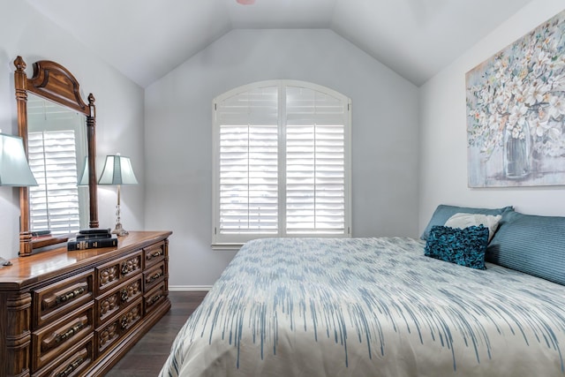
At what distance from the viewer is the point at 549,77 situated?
1708 millimetres

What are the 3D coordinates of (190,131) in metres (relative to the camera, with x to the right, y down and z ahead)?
(-1.08, -0.67, 3.37)

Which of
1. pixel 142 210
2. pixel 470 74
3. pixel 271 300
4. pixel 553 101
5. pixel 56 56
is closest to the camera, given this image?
pixel 271 300

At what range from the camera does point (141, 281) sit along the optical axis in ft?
7.66

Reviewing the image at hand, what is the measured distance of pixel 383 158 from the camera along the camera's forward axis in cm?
338

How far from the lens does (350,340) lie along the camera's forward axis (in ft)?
3.09

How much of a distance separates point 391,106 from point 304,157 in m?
1.20

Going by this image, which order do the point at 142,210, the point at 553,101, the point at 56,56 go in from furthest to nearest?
the point at 142,210 → the point at 56,56 → the point at 553,101

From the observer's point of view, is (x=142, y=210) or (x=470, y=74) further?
(x=142, y=210)

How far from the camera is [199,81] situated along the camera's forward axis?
3381 millimetres

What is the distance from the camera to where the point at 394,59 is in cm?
318

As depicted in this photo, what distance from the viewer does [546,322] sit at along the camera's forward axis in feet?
3.17

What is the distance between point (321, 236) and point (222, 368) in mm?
2490

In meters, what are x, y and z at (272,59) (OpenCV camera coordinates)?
(-0.12, -1.51, 3.38)

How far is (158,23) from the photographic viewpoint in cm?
261

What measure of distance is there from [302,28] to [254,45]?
59 cm

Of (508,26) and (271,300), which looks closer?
(271,300)

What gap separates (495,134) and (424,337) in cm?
187

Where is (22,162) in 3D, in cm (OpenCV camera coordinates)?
(-132, -13, 147)

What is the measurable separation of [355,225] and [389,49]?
1956 millimetres

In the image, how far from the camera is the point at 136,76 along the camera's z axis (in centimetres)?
307

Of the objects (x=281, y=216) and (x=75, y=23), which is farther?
(x=281, y=216)

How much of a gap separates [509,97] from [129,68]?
3.29 metres
